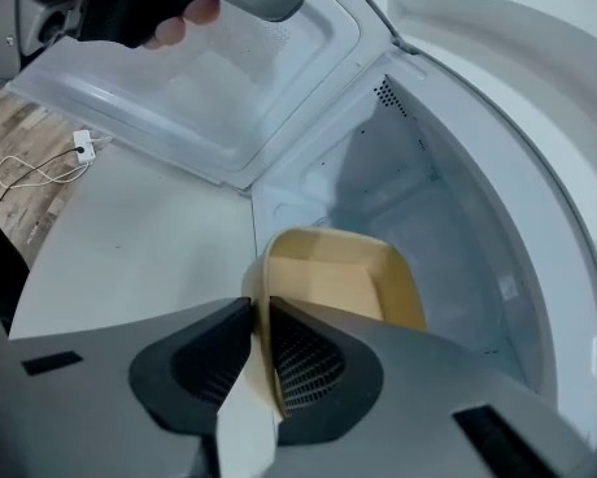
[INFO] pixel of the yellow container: 345,278
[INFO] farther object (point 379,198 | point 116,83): point 379,198
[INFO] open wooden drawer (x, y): Not found
